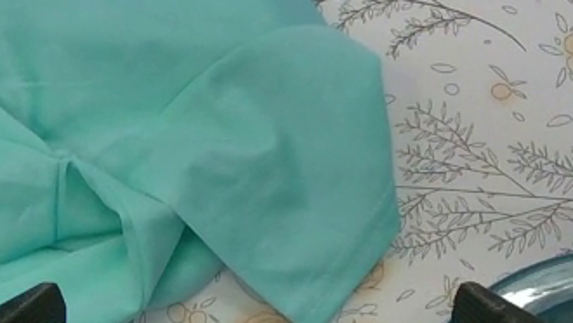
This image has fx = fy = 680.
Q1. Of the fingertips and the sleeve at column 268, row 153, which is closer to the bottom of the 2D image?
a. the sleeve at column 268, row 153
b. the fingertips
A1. b

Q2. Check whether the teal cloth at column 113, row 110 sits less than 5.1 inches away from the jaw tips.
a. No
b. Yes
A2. a

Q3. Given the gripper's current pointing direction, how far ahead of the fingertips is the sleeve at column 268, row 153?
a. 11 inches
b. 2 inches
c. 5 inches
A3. c

